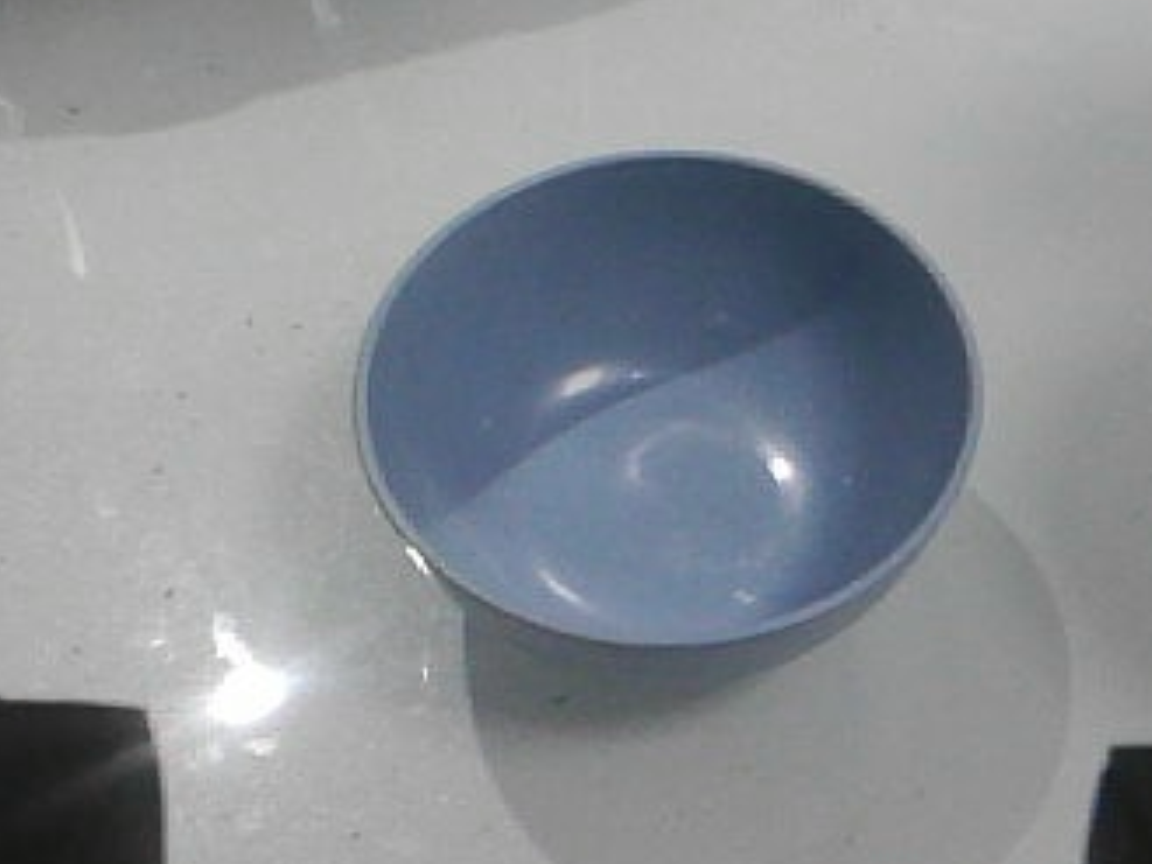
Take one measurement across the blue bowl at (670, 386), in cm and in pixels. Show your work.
True size ≈ 13.1 cm
Edge pixels: (358, 397), (977, 417)
Apparent size = √((977 - 358)² + (417 - 397)²) = 619 px
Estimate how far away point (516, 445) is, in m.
0.415
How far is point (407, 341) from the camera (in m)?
0.386
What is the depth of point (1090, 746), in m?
0.373
